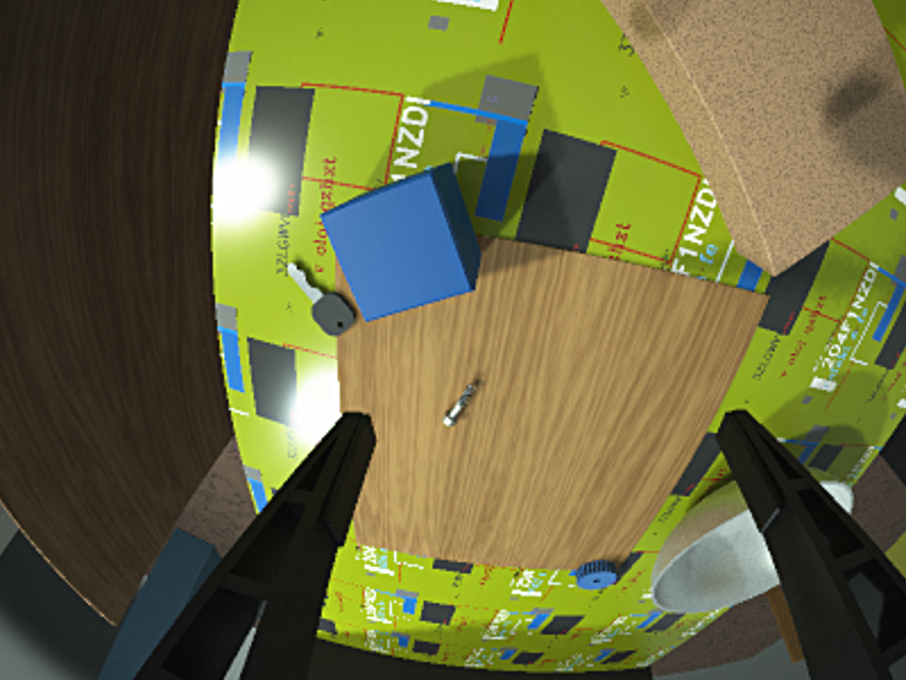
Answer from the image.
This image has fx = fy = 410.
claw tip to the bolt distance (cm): 15.0
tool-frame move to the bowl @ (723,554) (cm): 20.4 to the right, 28.9 down, 9.7 forward
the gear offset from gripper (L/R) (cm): 7.1 to the right
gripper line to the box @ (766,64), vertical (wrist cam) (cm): 10.6 up
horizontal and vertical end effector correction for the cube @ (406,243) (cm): 5.1 to the left, 2.3 up
